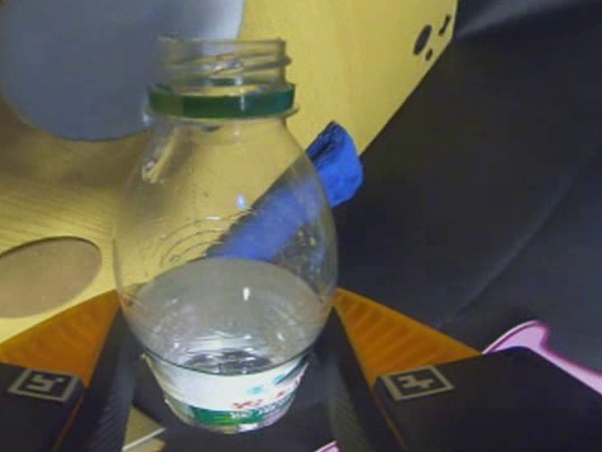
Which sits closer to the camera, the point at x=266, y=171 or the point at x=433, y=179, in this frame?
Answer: The point at x=266, y=171.
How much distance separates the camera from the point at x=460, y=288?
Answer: 426 millimetres.
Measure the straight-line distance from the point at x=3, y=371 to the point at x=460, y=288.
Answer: 451 millimetres.
